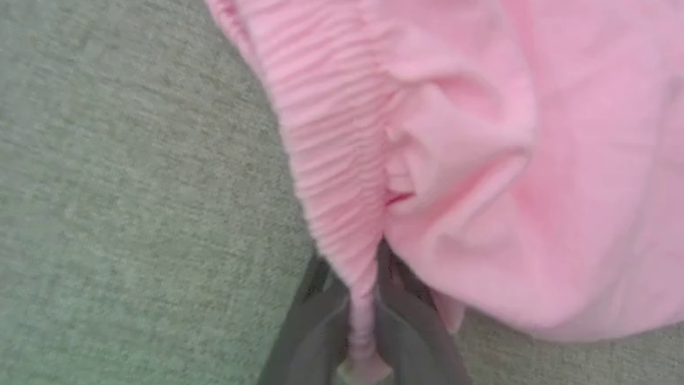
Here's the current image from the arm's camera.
Are the camera and the waistband located at x=337, y=153 separated by more than 10 cm?
no
Say whether point x=236, y=165 is located less than 21 cm from the camera that shot this.
yes
What's the range from the camera to point x=367, y=96?
approx. 7.7 cm
please estimate depth for point x=304, y=248
approx. 9.9 cm
Depth to point x=102, y=128, please.
approx. 9.2 cm
